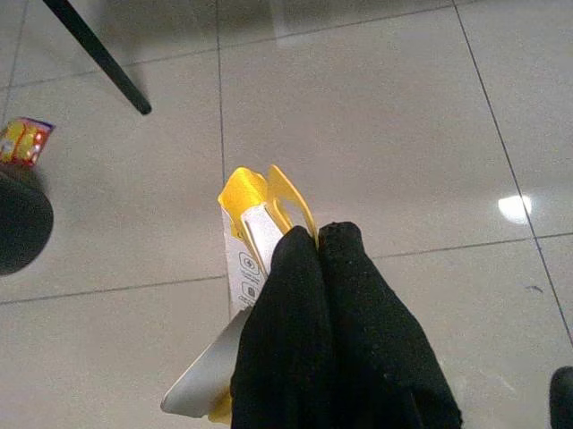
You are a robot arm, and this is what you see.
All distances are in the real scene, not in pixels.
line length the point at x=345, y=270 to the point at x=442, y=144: 0.710 m.
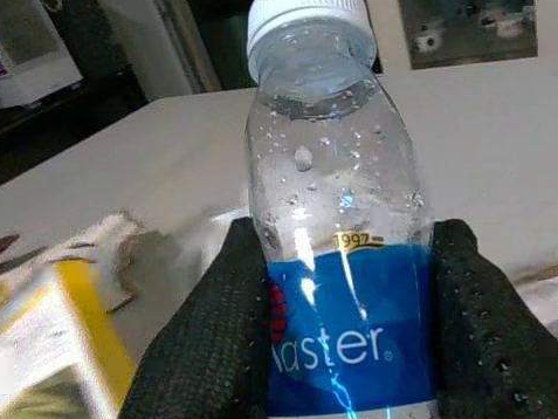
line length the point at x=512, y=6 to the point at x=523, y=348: 0.917 m.
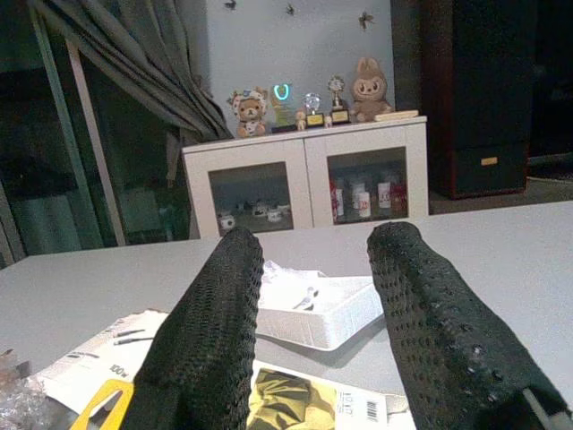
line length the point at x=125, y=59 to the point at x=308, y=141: 0.747 m.
